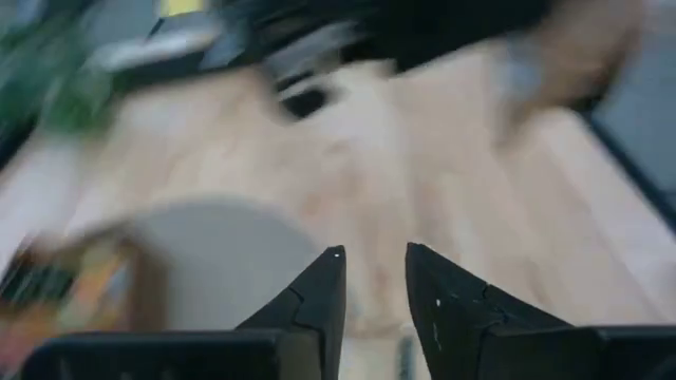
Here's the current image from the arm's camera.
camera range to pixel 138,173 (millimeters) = 414
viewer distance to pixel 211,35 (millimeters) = 595
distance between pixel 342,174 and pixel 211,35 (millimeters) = 417
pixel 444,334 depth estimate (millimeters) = 75
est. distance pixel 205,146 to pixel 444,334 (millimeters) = 411
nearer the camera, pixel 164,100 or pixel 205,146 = pixel 205,146
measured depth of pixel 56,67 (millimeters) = 441
